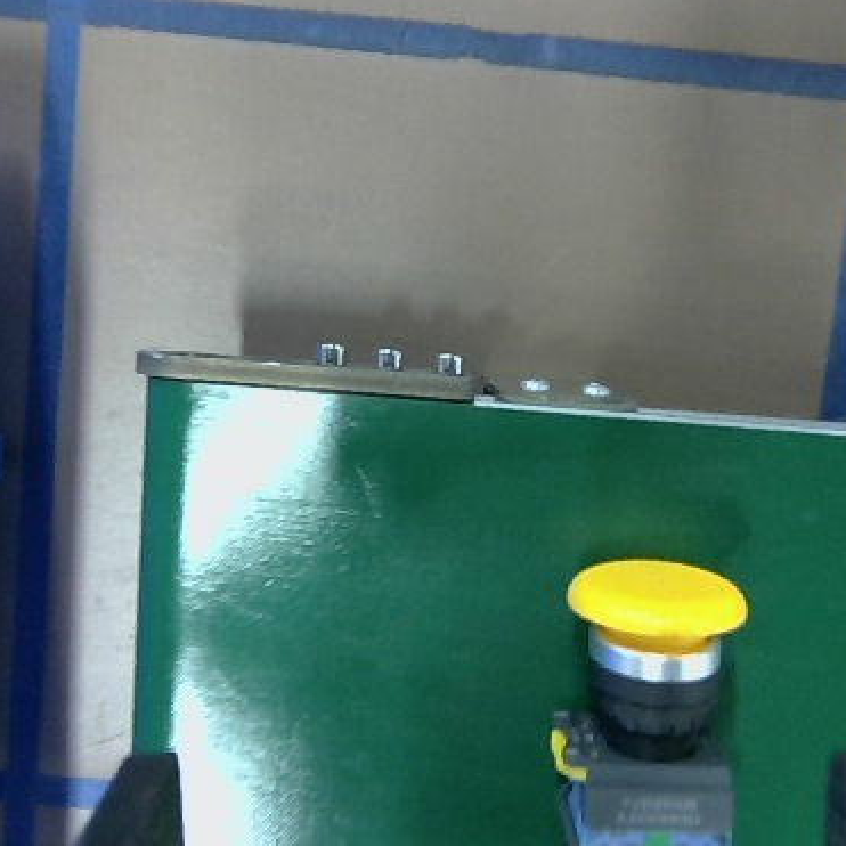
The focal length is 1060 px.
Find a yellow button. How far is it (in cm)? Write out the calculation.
Location: (671, 607)
Edges: (567, 595), (746, 617)
Apparent span = √((746 - 567)² + (617 - 595)²) = 180 px
True span ≈ 4.2 cm
Depth = focal length × true span / apparent span = 1060 × 4.2 / 180 = 24.7 cm
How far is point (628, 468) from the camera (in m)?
0.253
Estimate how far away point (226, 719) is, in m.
0.260
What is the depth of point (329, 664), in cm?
25.8
